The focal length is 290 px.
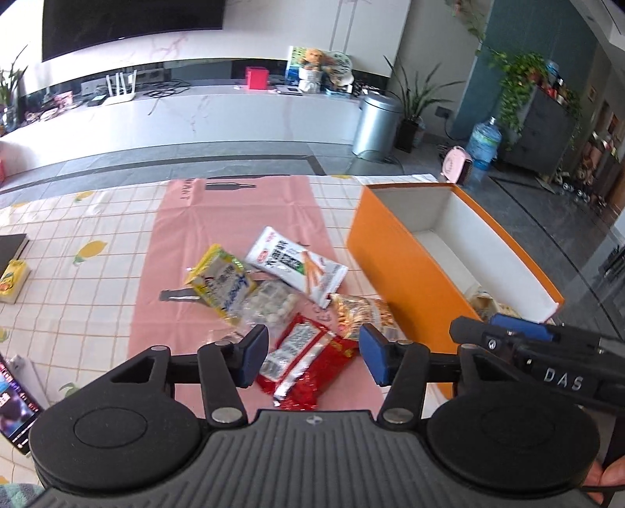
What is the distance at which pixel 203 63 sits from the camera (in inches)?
55.37

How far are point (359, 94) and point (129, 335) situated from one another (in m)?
1.913

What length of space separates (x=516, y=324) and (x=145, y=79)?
198.3 centimetres

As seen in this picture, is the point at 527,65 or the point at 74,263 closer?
the point at 74,263

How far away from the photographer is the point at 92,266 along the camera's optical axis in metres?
0.345

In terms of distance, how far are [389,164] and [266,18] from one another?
121.0 cm

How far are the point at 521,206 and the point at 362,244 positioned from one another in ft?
6.978

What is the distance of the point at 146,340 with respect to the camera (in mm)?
294

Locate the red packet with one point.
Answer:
[302, 361]

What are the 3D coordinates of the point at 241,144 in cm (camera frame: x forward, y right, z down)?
(157.6, -42.2, -67.7)

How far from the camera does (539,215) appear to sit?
5.881 ft

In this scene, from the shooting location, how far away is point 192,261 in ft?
1.281

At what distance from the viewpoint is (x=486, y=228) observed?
43.5cm

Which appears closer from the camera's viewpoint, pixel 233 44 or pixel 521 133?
pixel 233 44

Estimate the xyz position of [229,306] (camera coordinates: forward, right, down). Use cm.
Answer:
(32.9, -9.8, 5.5)

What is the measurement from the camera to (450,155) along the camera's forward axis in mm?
1699

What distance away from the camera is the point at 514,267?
39.6cm

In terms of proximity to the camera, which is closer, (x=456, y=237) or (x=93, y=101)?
(x=456, y=237)
